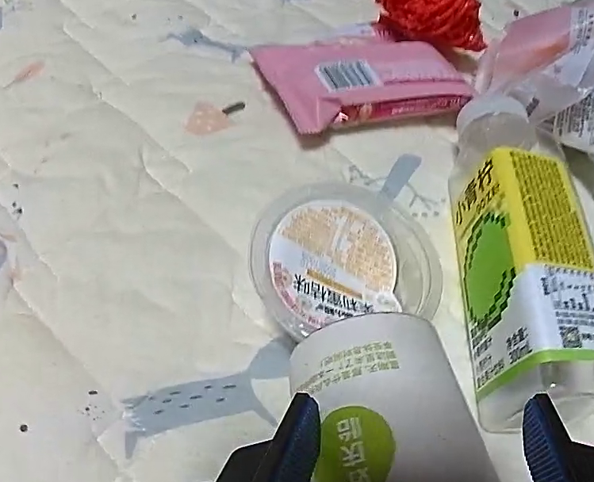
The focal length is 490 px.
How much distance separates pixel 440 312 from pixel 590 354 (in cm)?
7.3

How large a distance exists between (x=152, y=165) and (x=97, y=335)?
0.08m

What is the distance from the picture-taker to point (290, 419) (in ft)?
0.34

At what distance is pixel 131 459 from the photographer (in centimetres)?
15.0

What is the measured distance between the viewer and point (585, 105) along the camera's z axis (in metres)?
0.24

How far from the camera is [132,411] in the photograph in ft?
0.52

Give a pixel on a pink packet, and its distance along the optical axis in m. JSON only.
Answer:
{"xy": [358, 81], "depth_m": 0.241}

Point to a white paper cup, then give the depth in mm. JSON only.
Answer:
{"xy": [405, 457], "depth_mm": 109}

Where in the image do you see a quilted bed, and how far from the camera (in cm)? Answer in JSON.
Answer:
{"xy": [24, 219], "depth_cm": 19.4}

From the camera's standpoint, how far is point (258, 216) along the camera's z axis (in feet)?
0.70

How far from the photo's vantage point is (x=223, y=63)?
26.8 cm

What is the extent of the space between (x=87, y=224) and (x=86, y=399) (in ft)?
0.24

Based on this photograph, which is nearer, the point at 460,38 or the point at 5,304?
the point at 5,304

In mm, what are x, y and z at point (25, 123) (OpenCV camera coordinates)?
(-146, -62, 224)

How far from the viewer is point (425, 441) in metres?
0.11

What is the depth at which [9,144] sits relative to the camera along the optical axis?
215 millimetres

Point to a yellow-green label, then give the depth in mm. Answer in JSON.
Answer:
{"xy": [524, 267], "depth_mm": 159}

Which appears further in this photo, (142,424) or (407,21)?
(407,21)

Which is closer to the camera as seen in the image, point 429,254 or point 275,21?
point 429,254

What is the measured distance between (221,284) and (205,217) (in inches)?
1.28

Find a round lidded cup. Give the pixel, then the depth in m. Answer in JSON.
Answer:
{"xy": [342, 259], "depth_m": 0.181}

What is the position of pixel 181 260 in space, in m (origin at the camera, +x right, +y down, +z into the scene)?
(-0.047, 0.007, 0.195)

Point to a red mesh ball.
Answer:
(433,1)
